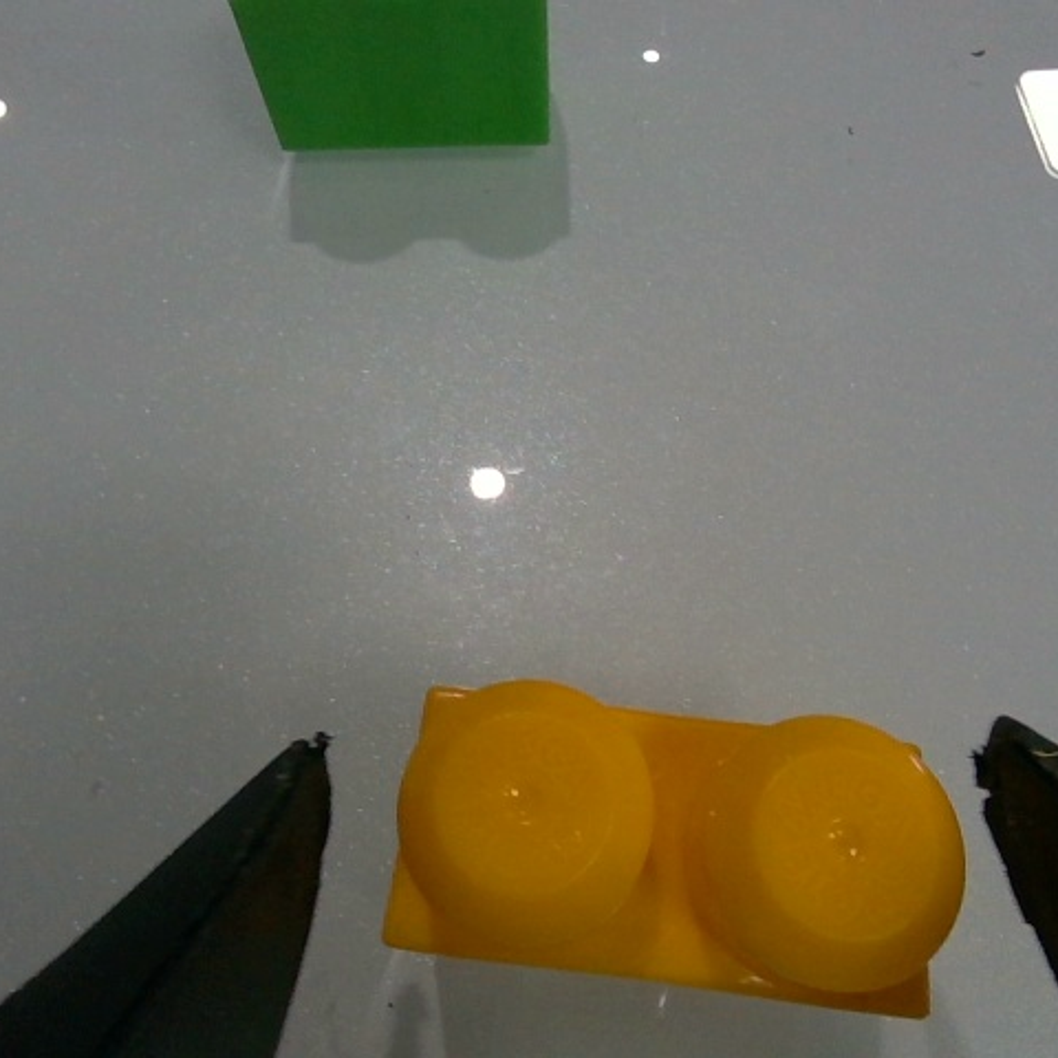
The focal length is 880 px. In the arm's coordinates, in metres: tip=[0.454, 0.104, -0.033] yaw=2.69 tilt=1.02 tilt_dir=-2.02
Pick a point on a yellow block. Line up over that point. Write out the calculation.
Yellow block: pixel (673, 849)
Going straight down, the gripper lands at: (627, 727)
Offset right in the picture ≈ 0.005 m
Offset up in the picture ≈ -0.013 m
Picture right, in the arm's axes = (cos(yaw), sin(yaw)) = (cos(2.69), sin(2.69)) = (-0.900, 0.436)
Picture up, in the arm's axes = (-sin(yaw), cos(yaw)) = (-0.436, -0.900)
Move = offset right · picture right + offset up · picture up = 0.005 · (-0.900, 0.436) + (-0.013) · (-0.436, -0.900) = (0.001, 0.014) m
New position = tip + move = (0.454, 0.104) + (0.001, 0.014) = (0.455, 0.118) m
Length of the move = √(0.001² + 0.014²) = 0.014 m
Lined up before the move (within 0.02 m)? 0.014 < 0.02, so yes
